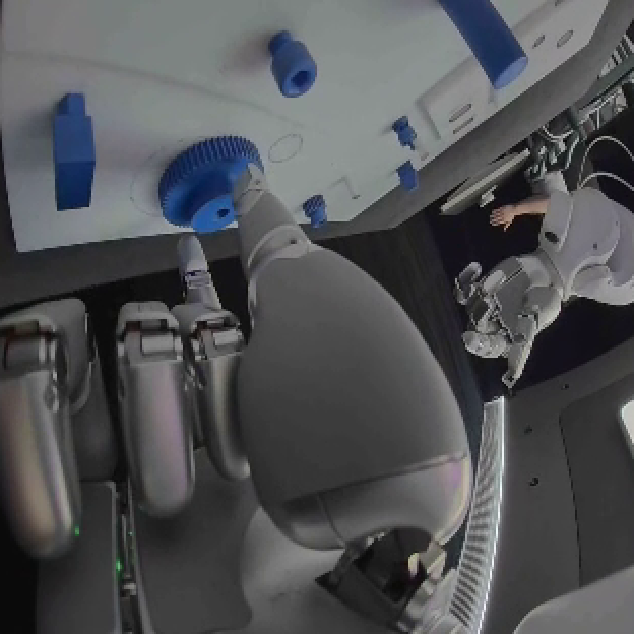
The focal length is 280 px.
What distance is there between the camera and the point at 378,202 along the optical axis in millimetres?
411

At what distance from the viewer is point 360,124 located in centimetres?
16.3

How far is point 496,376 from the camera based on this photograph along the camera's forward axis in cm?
282.8

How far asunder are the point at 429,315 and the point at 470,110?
5.835 ft

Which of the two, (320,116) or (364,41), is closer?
(364,41)

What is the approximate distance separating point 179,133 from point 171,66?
1.68 inches

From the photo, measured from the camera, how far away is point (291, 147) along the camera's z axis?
15.0 centimetres

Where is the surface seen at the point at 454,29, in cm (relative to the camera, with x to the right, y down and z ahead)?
(8.0, -11.6, 10.3)

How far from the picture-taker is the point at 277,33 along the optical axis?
6.5 cm

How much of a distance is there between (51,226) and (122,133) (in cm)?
6.5

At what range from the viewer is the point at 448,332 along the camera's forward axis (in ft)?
7.194

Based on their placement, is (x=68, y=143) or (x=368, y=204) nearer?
(x=68, y=143)

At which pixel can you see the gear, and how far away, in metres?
[208, 177], 0.113 metres

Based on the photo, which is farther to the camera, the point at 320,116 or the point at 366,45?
the point at 320,116

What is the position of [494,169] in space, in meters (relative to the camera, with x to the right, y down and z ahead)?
(1.079, -0.647, 1.348)

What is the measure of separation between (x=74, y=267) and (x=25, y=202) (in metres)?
0.082

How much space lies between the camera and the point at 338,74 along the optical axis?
10.1cm

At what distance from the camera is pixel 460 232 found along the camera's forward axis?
2462 millimetres
